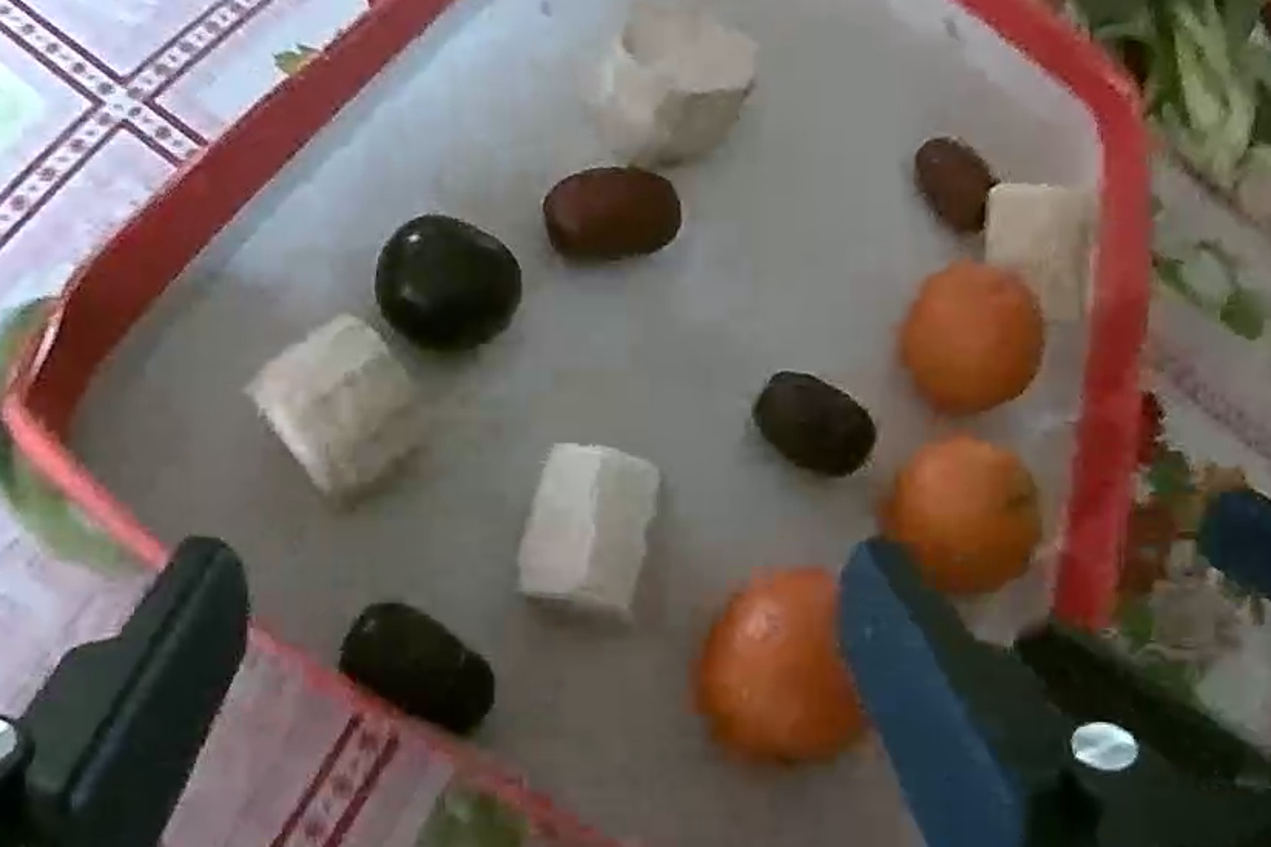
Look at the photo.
Measured across, the pale white chunk at (593, 511) comes to 0.020 m.
The photo places the red-rimmed tray at (883, 30) at a depth of 0.295 m.
The pale white chunk at (593, 511) has a depth from the camera of 0.153 m.
